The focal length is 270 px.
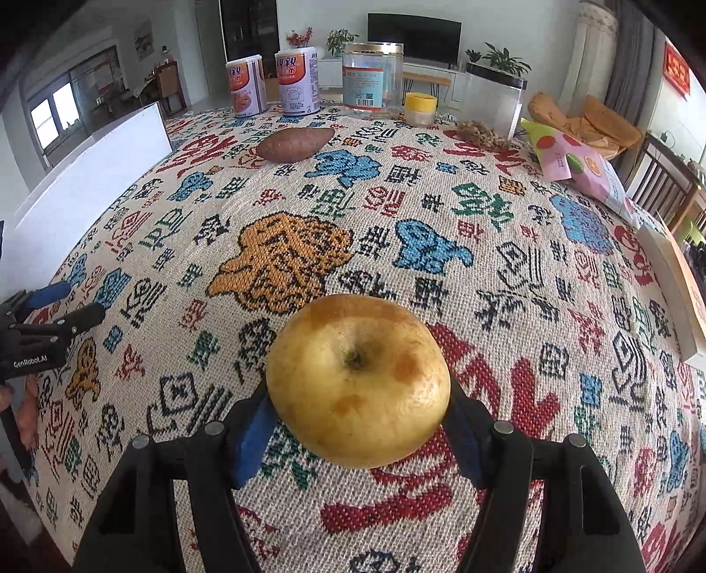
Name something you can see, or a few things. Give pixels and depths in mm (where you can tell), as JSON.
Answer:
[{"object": "snack bag", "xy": [578, 169]}, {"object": "brown sweet potato", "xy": [294, 143], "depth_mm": 231}, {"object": "yellow apple", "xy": [358, 380], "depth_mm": 80}]

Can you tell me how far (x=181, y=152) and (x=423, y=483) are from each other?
488 mm

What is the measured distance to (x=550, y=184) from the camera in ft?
0.833

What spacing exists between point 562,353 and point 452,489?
105 millimetres

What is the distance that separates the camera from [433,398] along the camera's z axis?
0.267 ft

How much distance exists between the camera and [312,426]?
0.258 feet

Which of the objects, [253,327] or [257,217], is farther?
[257,217]

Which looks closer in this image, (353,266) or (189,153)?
(353,266)

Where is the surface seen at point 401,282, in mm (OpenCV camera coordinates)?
(26, -12, 156)

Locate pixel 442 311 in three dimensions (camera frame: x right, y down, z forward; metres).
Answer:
(0.049, 0.005, 0.149)

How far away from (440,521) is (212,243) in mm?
233

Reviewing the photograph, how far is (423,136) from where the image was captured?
0.301 m

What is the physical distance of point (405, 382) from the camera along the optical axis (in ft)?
0.259

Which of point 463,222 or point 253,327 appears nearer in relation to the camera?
point 253,327

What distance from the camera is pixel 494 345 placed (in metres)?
0.140

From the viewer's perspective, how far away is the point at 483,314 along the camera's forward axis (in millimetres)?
145

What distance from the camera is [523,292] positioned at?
16.1cm

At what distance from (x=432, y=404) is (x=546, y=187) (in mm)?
312
